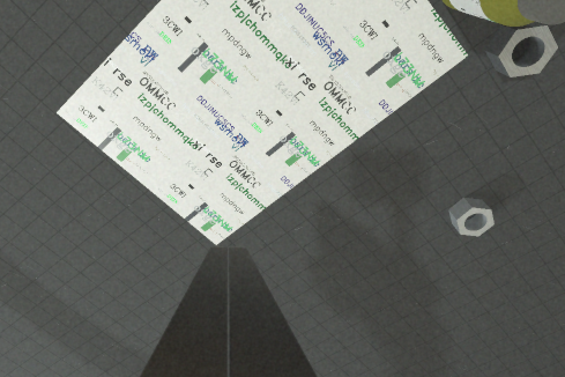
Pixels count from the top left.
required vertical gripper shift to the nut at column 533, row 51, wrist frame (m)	0.016 up
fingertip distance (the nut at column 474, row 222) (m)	0.368
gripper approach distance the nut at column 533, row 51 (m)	0.221
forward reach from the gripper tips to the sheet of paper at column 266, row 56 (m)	0.233
